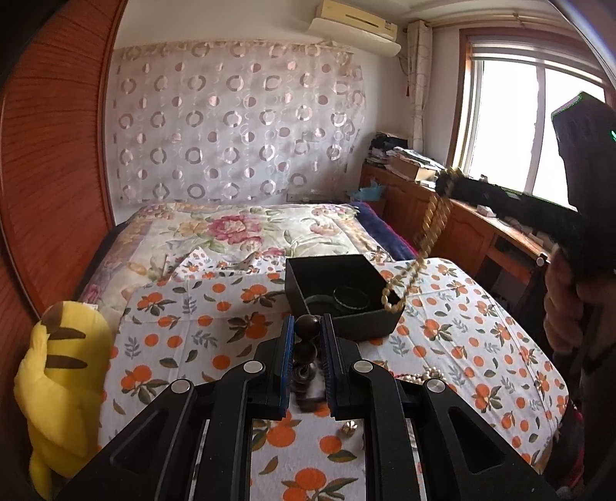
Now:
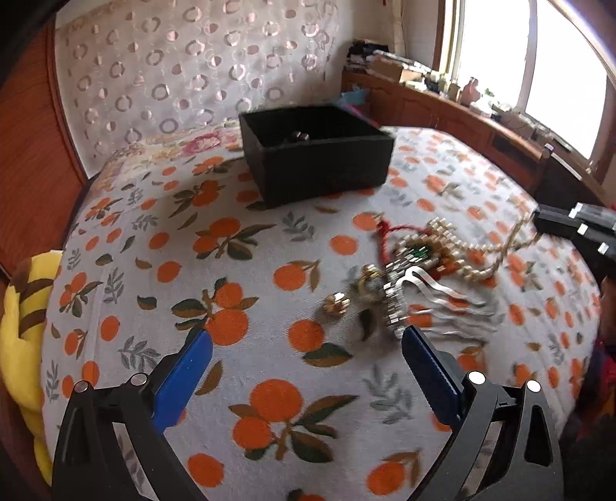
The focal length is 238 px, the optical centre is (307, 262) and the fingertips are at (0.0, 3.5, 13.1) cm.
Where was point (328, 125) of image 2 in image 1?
[354, 273]
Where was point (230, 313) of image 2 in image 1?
[282, 428]
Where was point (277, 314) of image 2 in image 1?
[313, 431]
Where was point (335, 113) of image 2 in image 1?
[361, 264]
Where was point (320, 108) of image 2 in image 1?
[352, 255]
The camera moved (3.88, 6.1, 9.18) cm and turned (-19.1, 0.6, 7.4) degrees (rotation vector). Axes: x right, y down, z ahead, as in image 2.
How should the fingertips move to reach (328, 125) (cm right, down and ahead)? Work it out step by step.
Match in image 1: (354, 273)
Lens distortion: too large to triangulate
Estimated depth ≈ 27.3 cm
Right of the camera ≈ 2.7 cm
Down from the camera ≈ -17.9 cm
From the fingertips = (right, down, depth) - fingertips = (2.7, -17.9, 27.3) - (0.0, 3.5, 13.1) = (2.7, -21.4, 14.2) cm
Between the fingers? no
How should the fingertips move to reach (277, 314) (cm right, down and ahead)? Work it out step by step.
Match in image 1: (313, 431)
Lens distortion: too large to triangulate
Estimated depth ≈ 14.1 cm
Right of the camera = (x - centre x) · depth / focal length = (277 - 307) · 14.1 / 238 = -1.8 cm
Down from the camera = (y - centre y) · depth / focal length = (314 - 262) · 14.1 / 238 = 3.1 cm
From the fingertips = (right, down, depth) - fingertips = (-1.8, 3.1, 14.1) - (0.0, 3.5, 13.1) = (-1.8, -0.4, 1.0) cm
Between the fingers? maybe
